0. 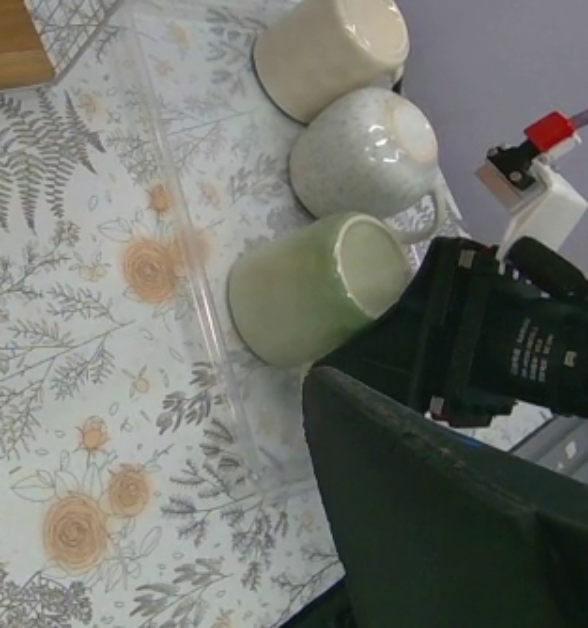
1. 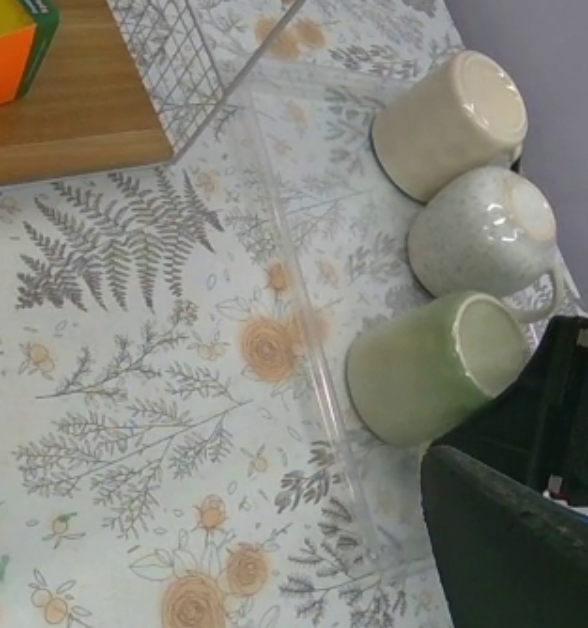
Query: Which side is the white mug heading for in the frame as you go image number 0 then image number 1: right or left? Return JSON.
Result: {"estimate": "right"}
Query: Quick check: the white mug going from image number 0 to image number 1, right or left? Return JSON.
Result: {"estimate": "right"}
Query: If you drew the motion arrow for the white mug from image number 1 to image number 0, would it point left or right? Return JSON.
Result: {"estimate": "left"}
